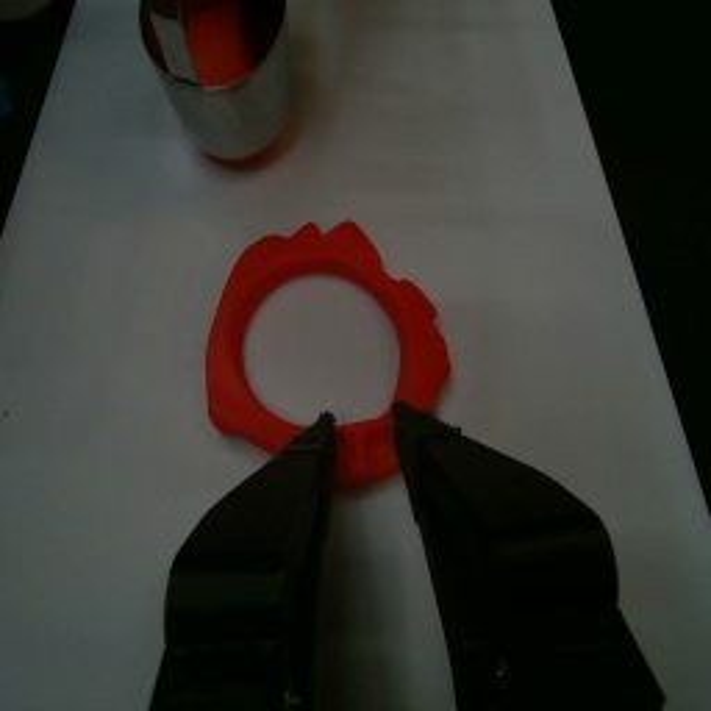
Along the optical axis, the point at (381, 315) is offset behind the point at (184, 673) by 4.1 inches.
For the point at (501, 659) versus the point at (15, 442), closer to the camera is the point at (501, 659).
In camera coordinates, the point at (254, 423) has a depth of 5.8 inches.
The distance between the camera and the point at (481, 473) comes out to 3.7 inches.
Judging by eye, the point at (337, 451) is 5.6 inches from the camera.
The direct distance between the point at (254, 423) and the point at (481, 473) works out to 3.3 inches.
